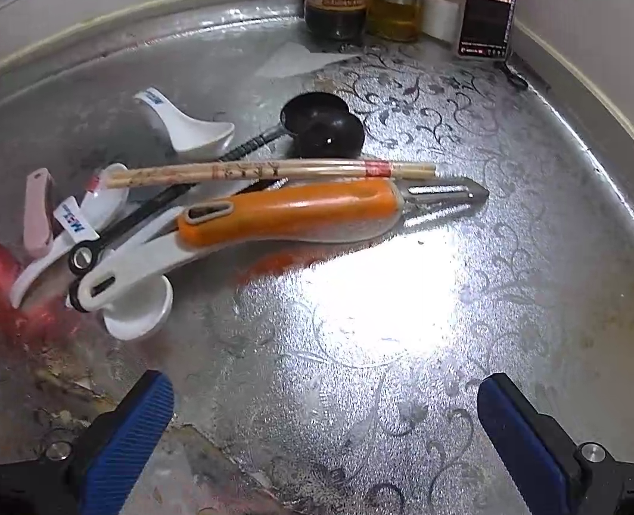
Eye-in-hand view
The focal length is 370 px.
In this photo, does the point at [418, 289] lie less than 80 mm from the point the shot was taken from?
Nope
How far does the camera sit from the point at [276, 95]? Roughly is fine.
276 mm
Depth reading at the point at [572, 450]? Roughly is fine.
60 mm
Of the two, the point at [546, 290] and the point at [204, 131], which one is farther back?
The point at [204, 131]
